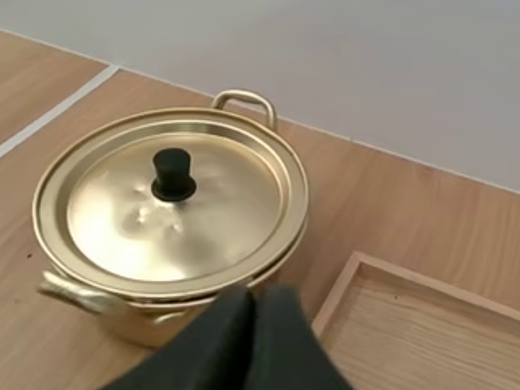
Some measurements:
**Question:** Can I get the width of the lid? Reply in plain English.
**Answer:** The estimated width of the lid is 6.6 inches.

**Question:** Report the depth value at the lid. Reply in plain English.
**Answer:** In camera coordinates, the lid has a depth of 15.1 inches.

